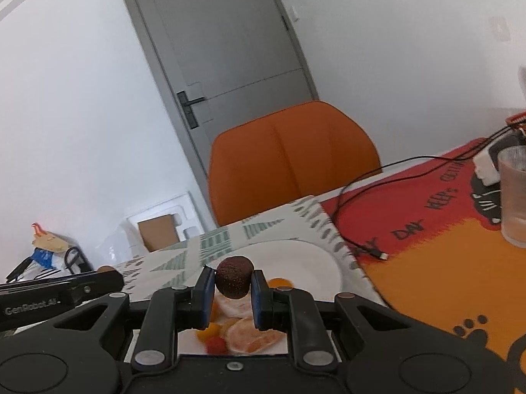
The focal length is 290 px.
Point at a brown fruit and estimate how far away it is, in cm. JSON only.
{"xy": [233, 276], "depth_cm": 13.0}
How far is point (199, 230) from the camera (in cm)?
182.4
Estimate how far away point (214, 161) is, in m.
0.77
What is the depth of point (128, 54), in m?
1.49
